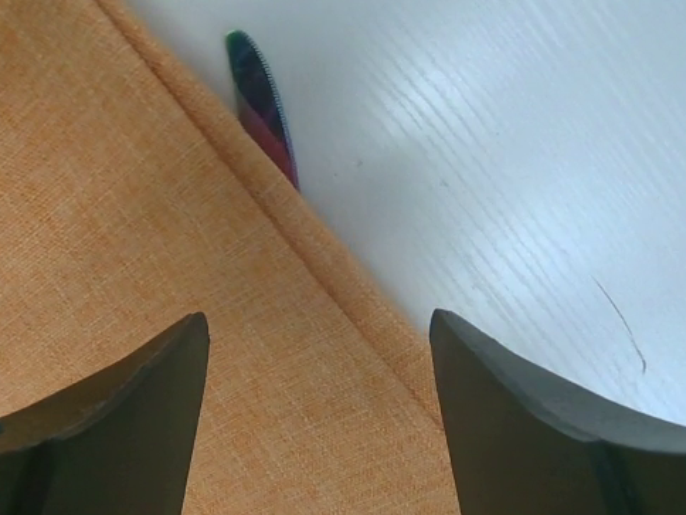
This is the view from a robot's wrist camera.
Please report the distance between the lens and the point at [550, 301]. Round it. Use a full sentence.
From the lens, the point at [550, 301] is about 23 centimeters away.
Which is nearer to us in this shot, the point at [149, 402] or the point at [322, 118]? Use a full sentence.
For the point at [149, 402] versus the point at [322, 118], closer to the camera is the point at [149, 402].
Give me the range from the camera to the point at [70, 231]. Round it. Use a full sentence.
The camera depth at the point at [70, 231] is 22 centimeters.
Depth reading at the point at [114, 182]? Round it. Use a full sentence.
From the viewpoint of this photo, the point at [114, 182] is 21 centimeters away.
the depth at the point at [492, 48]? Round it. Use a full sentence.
The depth of the point at [492, 48] is 21 centimeters.
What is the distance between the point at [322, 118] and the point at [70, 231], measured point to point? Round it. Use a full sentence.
The point at [322, 118] and the point at [70, 231] sit about 11 centimeters from each other.
